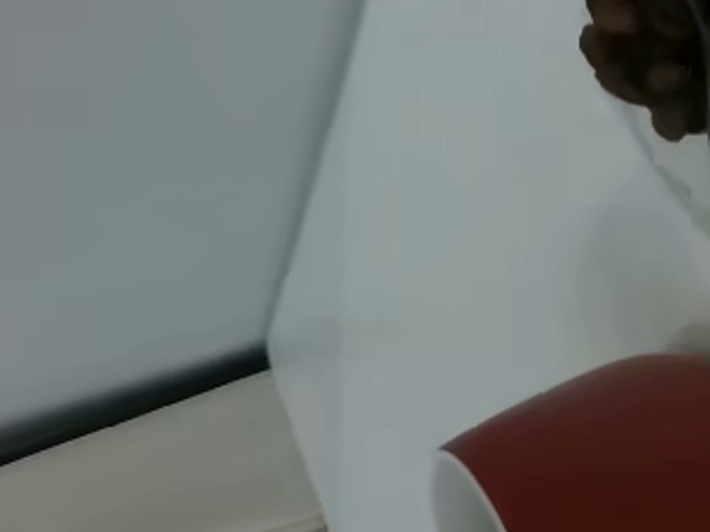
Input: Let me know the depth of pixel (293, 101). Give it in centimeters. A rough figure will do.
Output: 70 centimeters
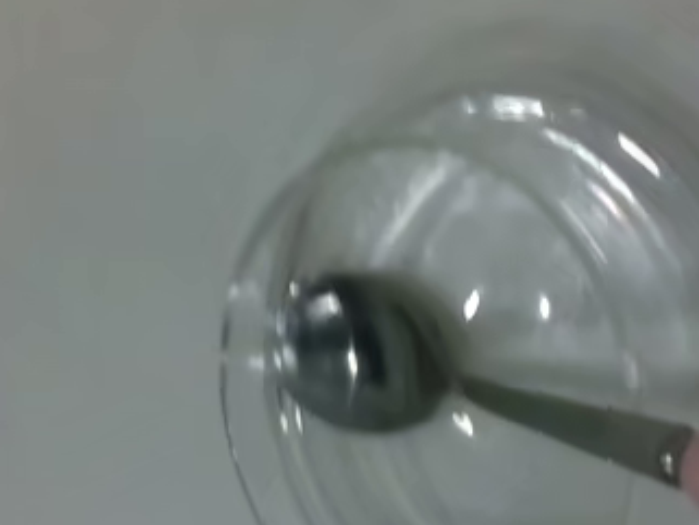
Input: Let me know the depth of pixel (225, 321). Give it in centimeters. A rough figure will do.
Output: 24 centimeters
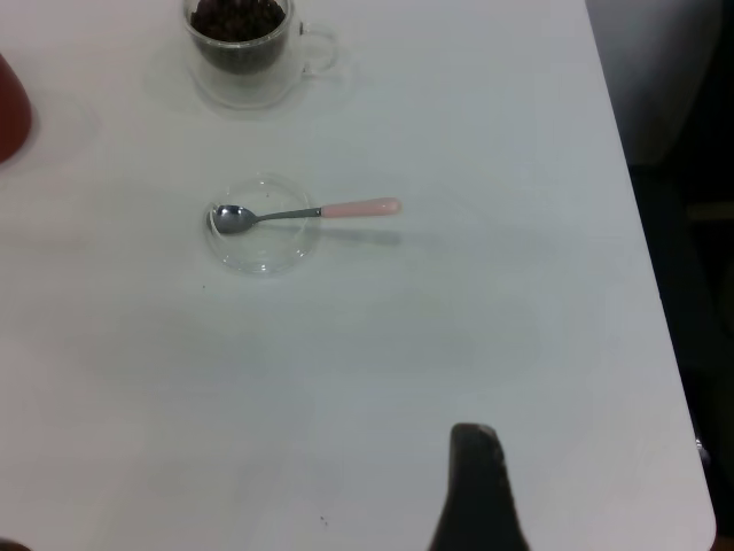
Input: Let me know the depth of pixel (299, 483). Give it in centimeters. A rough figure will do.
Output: 44 centimeters
